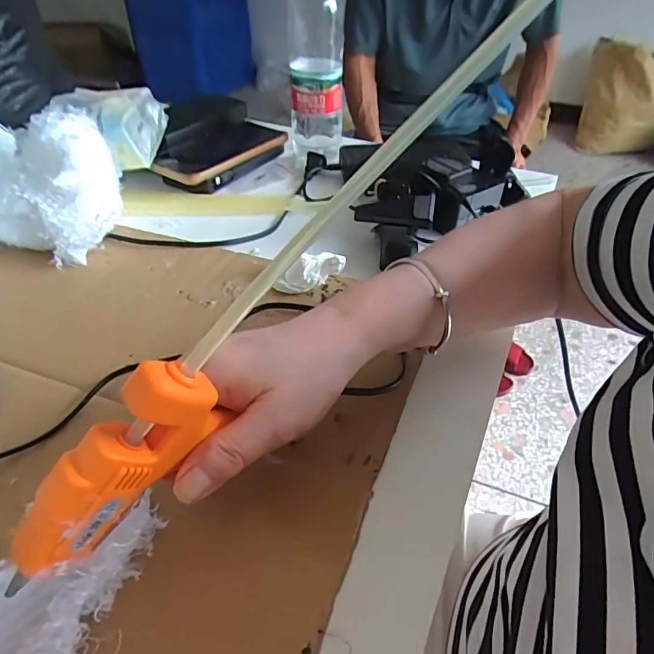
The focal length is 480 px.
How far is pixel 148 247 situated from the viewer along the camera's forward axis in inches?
18.49

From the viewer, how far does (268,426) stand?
0.723 ft

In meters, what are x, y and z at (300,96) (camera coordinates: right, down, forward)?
(-0.031, -0.280, 0.598)

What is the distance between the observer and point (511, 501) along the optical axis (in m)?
1.096

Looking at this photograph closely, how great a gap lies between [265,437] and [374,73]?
1306 millimetres

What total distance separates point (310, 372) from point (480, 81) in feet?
4.222

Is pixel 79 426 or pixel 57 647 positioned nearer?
pixel 57 647

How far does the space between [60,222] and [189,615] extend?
13.79 inches

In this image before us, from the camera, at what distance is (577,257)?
296 mm

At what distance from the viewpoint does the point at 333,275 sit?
424mm

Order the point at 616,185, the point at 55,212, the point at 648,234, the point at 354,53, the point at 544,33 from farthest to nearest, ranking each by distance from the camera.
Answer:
1. the point at 544,33
2. the point at 354,53
3. the point at 55,212
4. the point at 616,185
5. the point at 648,234

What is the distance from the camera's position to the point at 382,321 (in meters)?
0.264

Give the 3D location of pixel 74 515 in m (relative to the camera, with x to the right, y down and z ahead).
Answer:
(-0.102, 0.076, 0.195)

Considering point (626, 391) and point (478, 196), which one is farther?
point (478, 196)

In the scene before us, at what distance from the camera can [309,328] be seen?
0.821ft

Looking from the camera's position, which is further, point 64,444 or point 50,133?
point 50,133

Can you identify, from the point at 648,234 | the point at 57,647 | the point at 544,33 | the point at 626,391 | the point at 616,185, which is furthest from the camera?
the point at 544,33

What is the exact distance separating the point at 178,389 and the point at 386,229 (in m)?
0.312

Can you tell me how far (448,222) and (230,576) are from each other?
373mm

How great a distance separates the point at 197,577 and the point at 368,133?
4.582ft

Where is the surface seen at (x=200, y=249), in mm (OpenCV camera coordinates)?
(-122, -75, 475)

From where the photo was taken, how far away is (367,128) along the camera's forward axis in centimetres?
142.4

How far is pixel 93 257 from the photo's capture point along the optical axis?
0.462 meters
